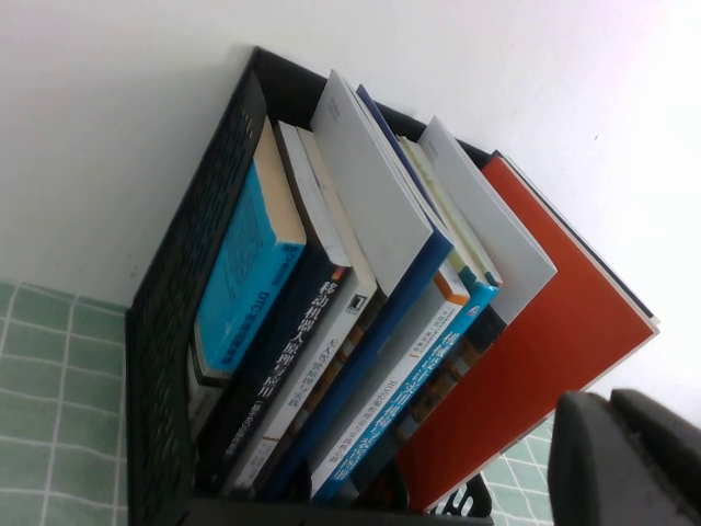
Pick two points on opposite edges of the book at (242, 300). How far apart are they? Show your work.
True size ≈ 14.4 cm
Endpoints: (215, 377), (286, 179)
Size in pixels = √((286 − 215)² + (377 − 179)²) = 210 px
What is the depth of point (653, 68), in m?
0.638
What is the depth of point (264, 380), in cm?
43.3
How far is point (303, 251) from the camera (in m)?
0.410
